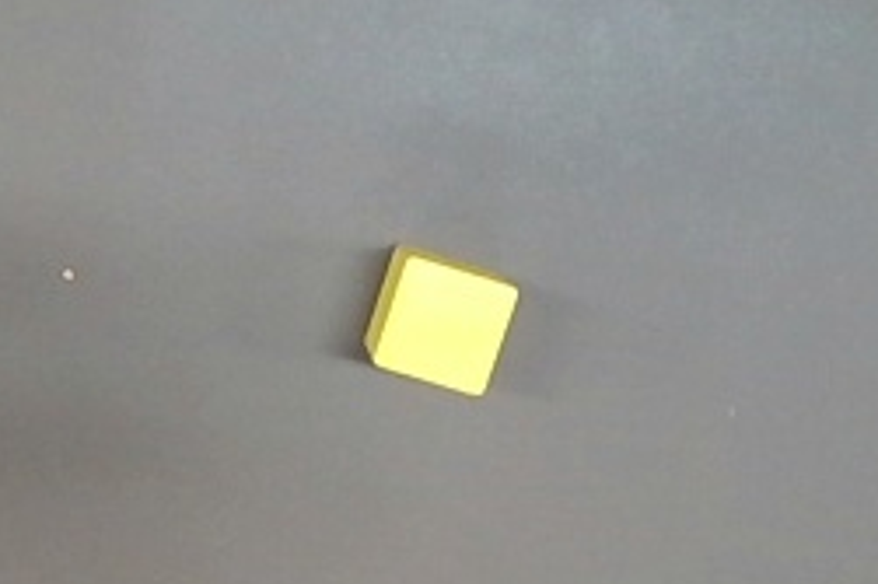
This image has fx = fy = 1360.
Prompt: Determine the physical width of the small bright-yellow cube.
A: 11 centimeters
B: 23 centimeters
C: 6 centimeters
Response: C

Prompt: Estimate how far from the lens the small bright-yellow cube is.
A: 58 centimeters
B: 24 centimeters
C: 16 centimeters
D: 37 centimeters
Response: A

